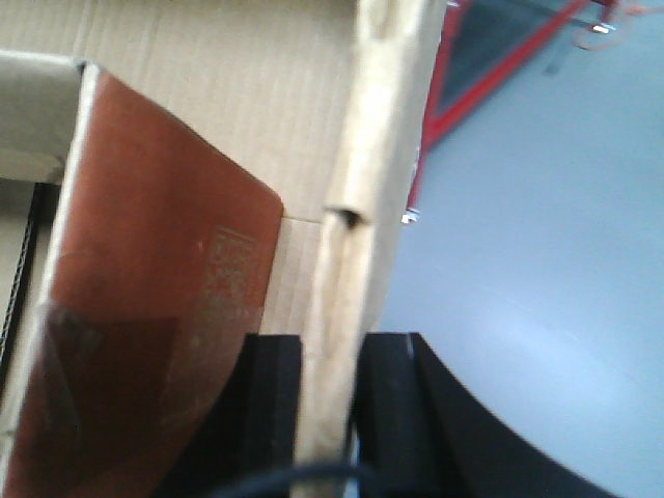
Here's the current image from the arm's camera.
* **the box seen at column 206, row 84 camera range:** 0.278 meters
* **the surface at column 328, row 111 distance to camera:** 0.267 meters
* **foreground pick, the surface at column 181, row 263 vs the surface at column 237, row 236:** the surface at column 181, row 263
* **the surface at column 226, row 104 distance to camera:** 0.275 meters
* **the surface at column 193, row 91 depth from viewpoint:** 0.278 meters
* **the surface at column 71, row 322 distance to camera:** 0.119 meters
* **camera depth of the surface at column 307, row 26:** 0.273 meters
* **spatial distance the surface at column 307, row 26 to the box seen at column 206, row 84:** 0.062 meters
